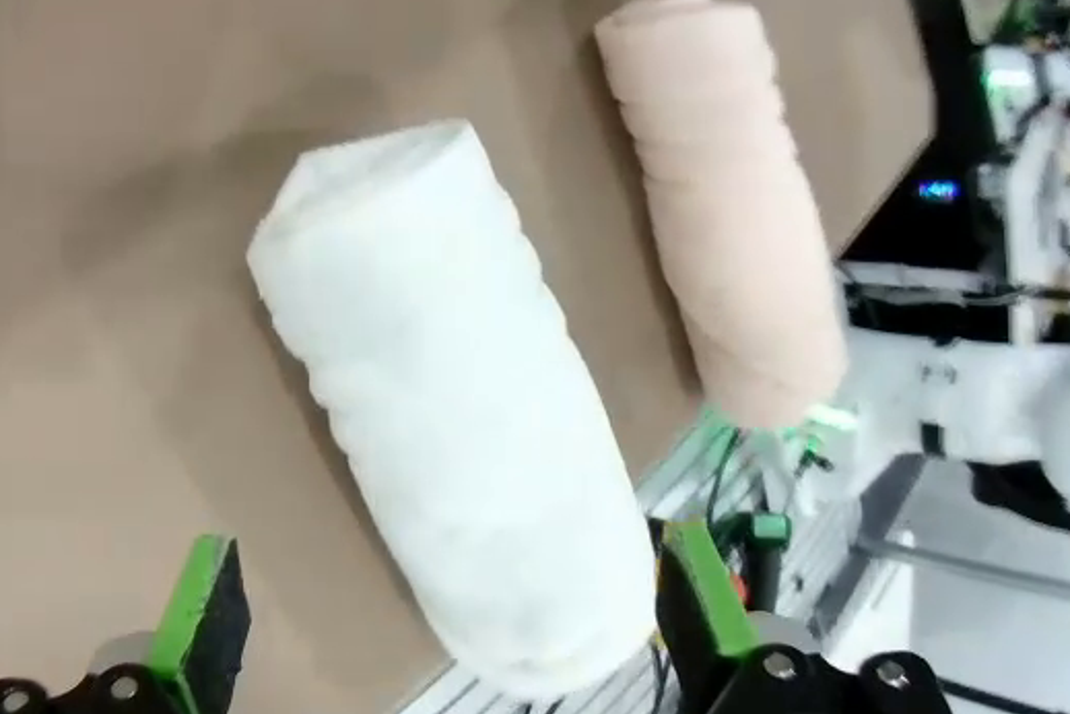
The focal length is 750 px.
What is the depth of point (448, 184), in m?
0.213
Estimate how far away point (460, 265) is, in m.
0.216
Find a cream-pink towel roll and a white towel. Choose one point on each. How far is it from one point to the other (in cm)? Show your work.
Cream-pink towel roll: at (691, 60), depth ≈ 29.4 cm
White towel: at (396, 271), depth ≈ 20.7 cm
Offset in the image plane ≈ 15.7 cm
Depth offset = 29.4 − 20.7 = 8.7 cm
Total distance = √(offset in the image plane² + depth offset²) = √(15.7² + 8.7²) = 17.9 cm
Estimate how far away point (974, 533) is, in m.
2.193
